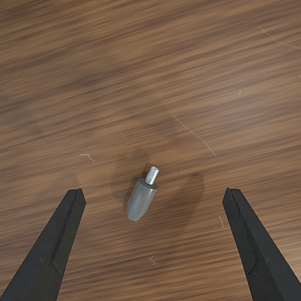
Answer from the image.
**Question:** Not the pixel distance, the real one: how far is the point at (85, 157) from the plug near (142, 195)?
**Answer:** Straight line: 4.1 cm.

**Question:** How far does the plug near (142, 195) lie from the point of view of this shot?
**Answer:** Estimated at 11.0 cm.

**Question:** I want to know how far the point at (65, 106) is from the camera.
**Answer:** It's roughly 11.4 cm from the lens.

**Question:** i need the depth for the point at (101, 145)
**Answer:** Its depth is about 11.8 cm.

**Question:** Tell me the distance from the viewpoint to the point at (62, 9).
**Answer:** 10.3 cm.

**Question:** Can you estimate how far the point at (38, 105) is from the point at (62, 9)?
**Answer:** Best guess: 5.1 cm.

